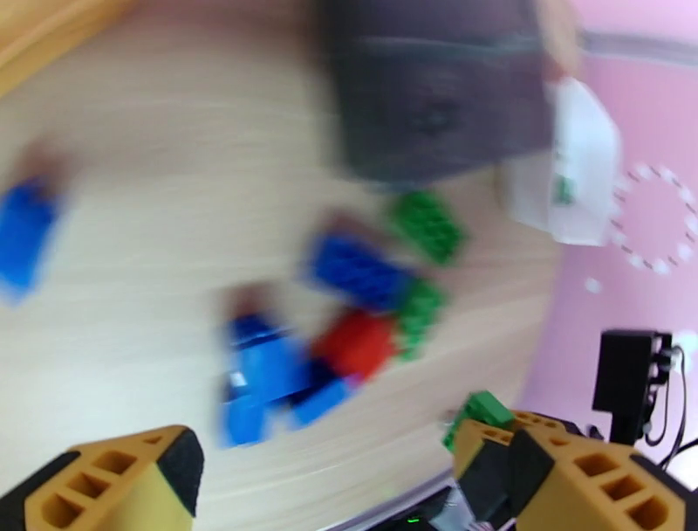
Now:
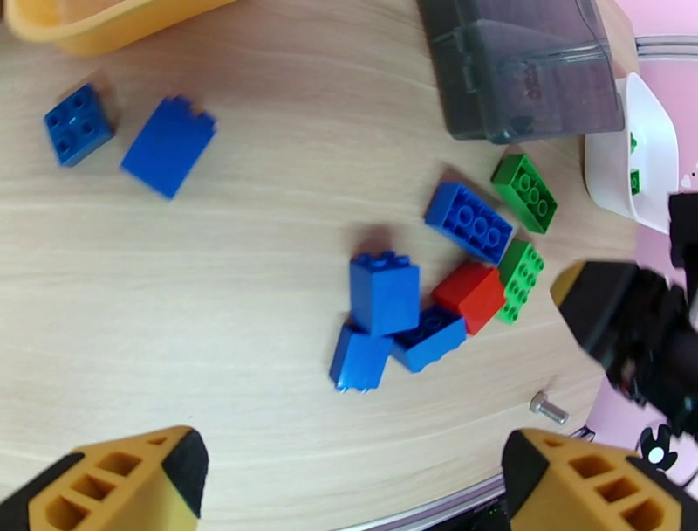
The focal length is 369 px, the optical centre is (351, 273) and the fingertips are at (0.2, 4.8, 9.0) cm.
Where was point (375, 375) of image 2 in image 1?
[263, 430]
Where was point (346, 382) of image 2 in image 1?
[234, 437]
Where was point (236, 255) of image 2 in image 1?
[102, 335]
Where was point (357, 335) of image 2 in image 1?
[238, 400]
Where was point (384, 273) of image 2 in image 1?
[257, 347]
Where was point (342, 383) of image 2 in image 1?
[230, 441]
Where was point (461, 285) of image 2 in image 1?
[347, 338]
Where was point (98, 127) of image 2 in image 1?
out of view
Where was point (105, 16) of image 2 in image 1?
out of view
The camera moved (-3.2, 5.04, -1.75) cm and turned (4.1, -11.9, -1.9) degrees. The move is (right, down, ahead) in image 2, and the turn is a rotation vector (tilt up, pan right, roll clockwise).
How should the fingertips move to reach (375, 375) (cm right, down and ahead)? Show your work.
Same point in image 1: (263, 430)
Lens distortion: too large to triangulate
Depth ≈ 23.5 cm
Right of the camera ≈ 1.6 cm
Down from the camera ≈ 6.7 cm
Offset = (right, down, depth) − fingertips = (1.6, 6.7, 23.5) − (0.2, 4.8, 9.0) = (1.4, 1.9, 14.5) cm
If I closed now, would that point be between the fingertips? no
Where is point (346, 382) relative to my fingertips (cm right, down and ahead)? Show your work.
Same point in image 1: (234, 437)
Lens distortion: too large to triangulate
Depth ≈ 22.7 cm
Right of the camera ≈ -0.3 cm
Down from the camera ≈ 6.9 cm
Offset = (right, down, depth) − fingertips = (-0.3, 6.9, 22.7) − (0.2, 4.8, 9.0) = (-0.5, 2.1, 13.7) cm
If I closed now, would that point be between the fingertips? no
